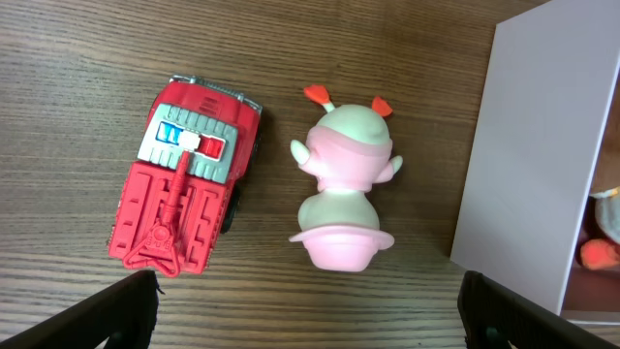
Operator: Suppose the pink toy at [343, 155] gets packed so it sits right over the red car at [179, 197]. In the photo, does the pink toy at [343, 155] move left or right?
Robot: left
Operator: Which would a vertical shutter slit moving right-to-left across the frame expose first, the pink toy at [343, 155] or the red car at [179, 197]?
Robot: the pink toy
